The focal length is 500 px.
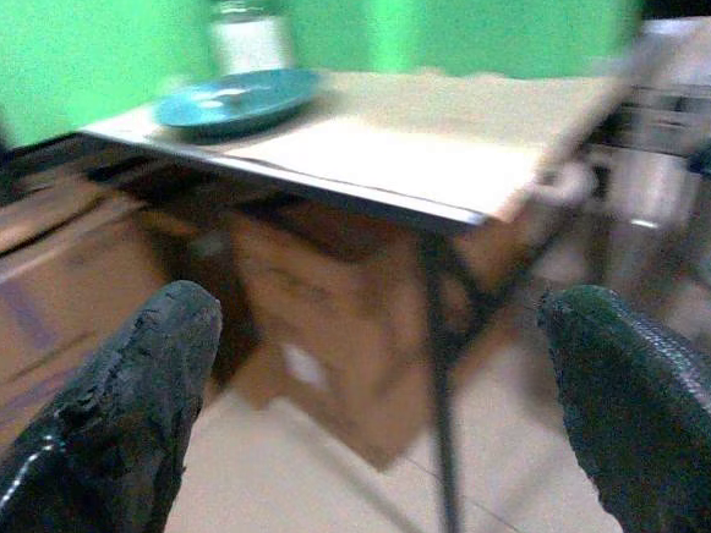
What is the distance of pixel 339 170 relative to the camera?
1.402ft

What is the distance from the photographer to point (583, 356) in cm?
8.4

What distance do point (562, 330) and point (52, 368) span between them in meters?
0.905

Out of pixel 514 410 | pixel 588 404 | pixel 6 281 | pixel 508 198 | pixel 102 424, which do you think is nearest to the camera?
pixel 102 424

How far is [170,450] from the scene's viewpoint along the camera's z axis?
7.4 cm

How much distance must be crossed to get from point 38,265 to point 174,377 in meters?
0.826

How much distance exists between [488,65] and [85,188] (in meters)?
0.778

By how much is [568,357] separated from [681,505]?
0.098ft

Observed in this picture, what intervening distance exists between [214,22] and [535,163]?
57.3 cm

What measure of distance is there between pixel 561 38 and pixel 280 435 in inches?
31.69

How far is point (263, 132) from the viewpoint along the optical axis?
0.547m

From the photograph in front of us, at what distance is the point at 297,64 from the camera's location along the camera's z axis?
80.2cm

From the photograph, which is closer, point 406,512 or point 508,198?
point 508,198

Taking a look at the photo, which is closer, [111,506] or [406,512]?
[111,506]

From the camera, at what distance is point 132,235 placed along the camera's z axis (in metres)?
0.850

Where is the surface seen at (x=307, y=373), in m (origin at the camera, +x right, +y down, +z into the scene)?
(-0.085, 0.193, 0.890)

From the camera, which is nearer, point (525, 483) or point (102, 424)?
point (102, 424)

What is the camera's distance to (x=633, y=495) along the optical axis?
0.241ft

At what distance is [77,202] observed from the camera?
0.910 meters

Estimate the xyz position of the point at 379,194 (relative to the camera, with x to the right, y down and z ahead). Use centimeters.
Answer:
(1.9, -5.5, 38.4)

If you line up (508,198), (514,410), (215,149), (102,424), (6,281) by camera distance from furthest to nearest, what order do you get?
(514,410) → (6,281) → (215,149) → (508,198) → (102,424)

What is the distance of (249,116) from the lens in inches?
20.22

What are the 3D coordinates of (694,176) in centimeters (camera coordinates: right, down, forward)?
(72.7, -19.3, 106.8)
